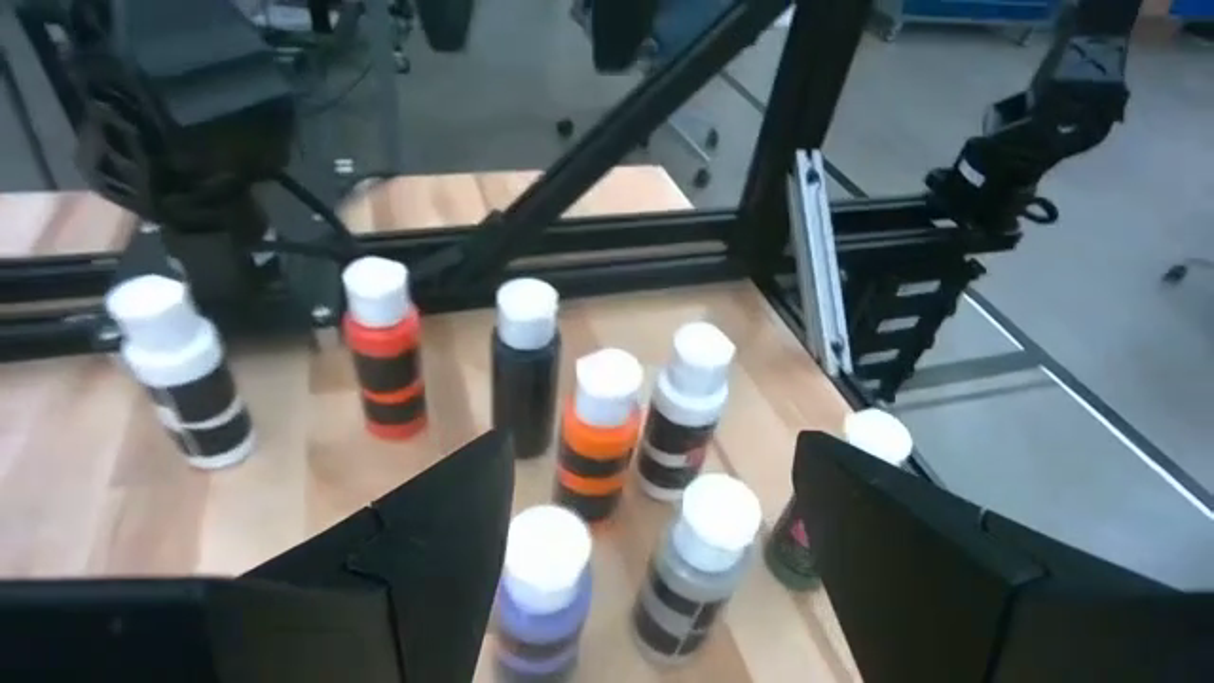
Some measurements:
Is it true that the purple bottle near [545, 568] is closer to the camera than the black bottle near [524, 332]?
Yes
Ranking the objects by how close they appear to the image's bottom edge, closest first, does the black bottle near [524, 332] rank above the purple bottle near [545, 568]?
No
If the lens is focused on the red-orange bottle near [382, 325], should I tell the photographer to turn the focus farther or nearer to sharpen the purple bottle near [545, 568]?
Nearer
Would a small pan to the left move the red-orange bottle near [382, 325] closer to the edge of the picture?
No
